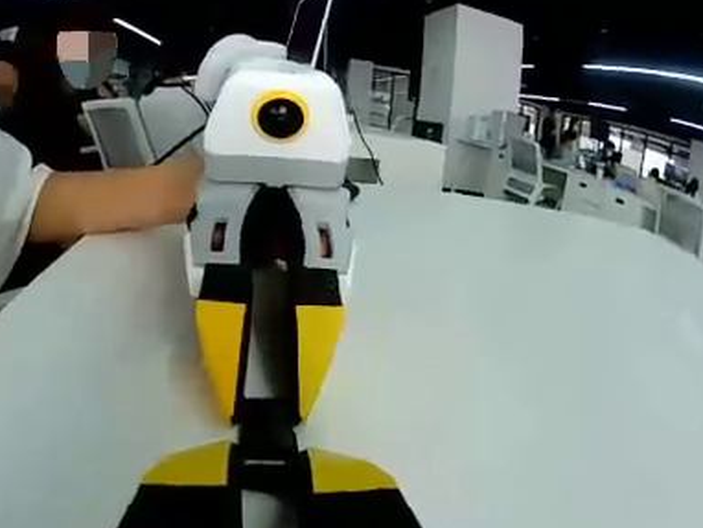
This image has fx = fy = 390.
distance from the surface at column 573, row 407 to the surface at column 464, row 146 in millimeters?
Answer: 4755
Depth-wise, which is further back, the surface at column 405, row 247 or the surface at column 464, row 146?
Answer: surface at column 464, row 146
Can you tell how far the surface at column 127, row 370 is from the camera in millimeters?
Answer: 154
